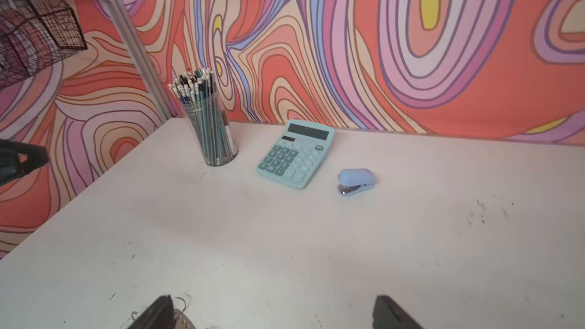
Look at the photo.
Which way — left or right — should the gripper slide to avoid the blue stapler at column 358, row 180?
Left.
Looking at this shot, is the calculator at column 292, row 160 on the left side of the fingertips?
Nope.
